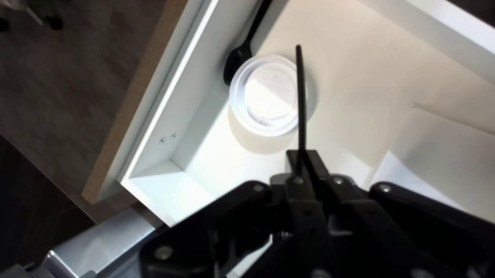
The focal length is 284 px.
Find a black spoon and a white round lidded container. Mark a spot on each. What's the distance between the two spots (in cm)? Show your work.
Black spoon: pixel (239, 59), depth ≈ 33.4 cm
White round lidded container: pixel (268, 94), depth ≈ 33.4 cm
Difference in the image plane ≈ 5.3 cm
Depth difference = 33.4 - 33.4 = 0.0 cm
Straight-line distance = √(difference in the image plane² + depth difference²) = √(5.3² + 0.0²) = 5.3 cm
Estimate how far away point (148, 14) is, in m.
1.223
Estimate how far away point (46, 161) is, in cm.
167.6
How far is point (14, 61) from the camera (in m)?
1.584
